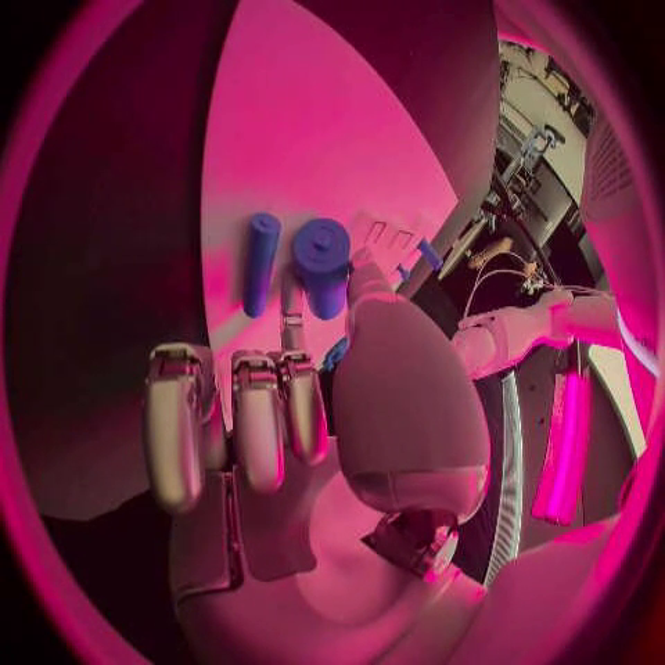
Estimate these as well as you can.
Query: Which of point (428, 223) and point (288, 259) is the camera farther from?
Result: point (428, 223)
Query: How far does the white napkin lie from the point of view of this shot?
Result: no white napkin visible
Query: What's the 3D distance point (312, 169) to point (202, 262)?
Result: about 0.066 m
